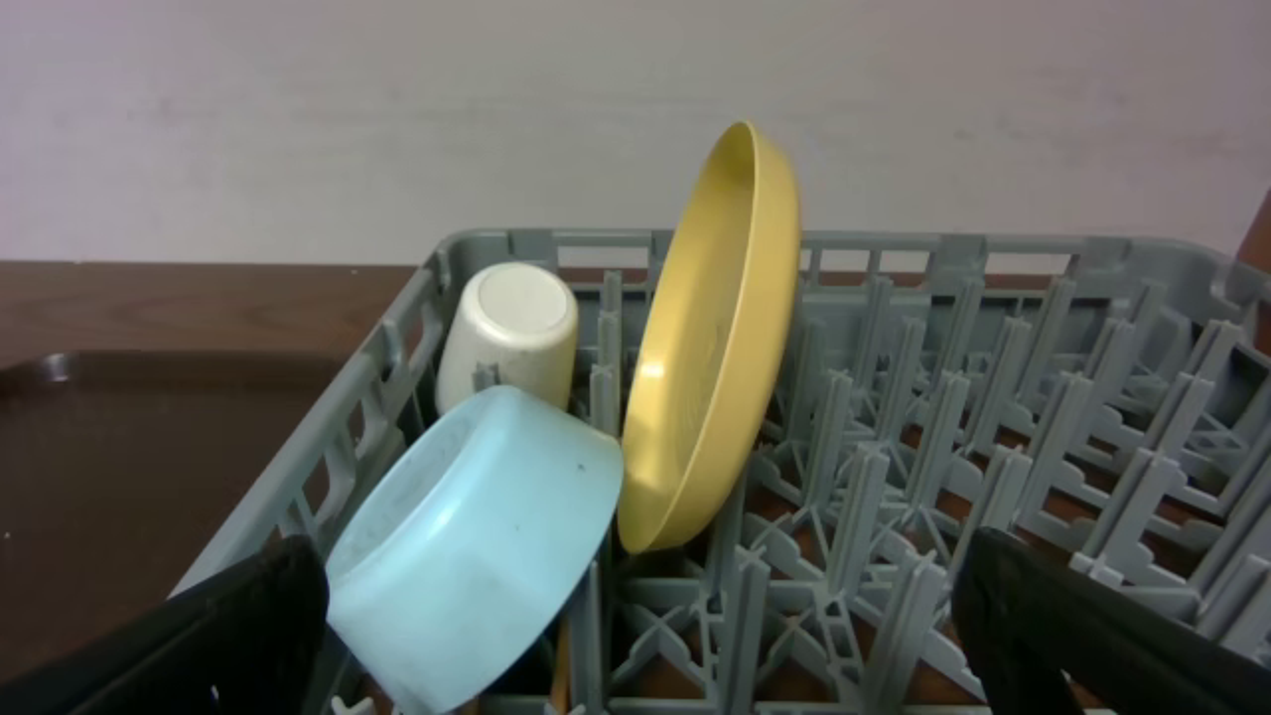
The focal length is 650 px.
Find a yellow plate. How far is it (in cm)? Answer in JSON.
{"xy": [729, 366], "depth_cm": 19.0}
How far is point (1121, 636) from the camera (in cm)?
6.4
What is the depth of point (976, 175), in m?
0.567
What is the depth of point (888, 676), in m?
0.218
